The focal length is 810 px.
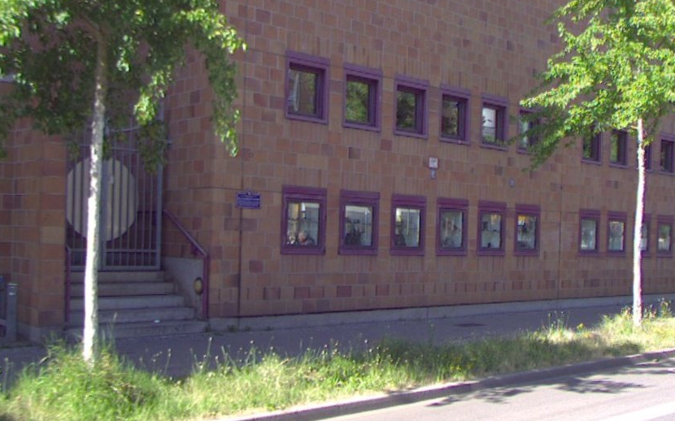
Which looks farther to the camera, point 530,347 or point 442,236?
point 442,236

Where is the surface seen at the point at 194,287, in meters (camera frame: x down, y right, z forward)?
(1.09, -2.11, 11.77)

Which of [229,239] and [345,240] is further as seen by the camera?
[345,240]

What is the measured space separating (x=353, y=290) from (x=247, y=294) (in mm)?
2140

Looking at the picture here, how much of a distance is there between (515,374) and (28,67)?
6.18 meters

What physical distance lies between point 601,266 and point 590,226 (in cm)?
89

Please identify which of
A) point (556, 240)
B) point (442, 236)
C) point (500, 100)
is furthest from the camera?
point (556, 240)

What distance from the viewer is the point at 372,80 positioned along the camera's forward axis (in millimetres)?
13714

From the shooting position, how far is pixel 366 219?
45.2 feet

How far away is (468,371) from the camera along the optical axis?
9.34 m

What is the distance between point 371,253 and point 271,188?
2.36 m

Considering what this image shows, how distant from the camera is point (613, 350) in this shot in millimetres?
11455

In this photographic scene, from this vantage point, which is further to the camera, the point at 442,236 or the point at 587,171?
the point at 587,171

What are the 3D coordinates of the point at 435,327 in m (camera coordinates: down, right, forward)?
(1.79, 1.54, 12.76)

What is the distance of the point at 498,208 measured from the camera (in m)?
15.9

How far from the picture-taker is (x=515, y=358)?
33.3ft

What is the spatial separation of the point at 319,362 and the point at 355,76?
5.83 m

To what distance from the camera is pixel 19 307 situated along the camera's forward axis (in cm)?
1030

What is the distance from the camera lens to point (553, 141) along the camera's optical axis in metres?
14.9

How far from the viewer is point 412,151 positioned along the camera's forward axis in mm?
14214

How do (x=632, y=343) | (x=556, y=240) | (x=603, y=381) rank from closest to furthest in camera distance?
(x=603, y=381) < (x=632, y=343) < (x=556, y=240)

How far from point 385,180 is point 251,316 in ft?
11.4

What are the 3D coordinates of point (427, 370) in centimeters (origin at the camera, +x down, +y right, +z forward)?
(176, 102, 925)
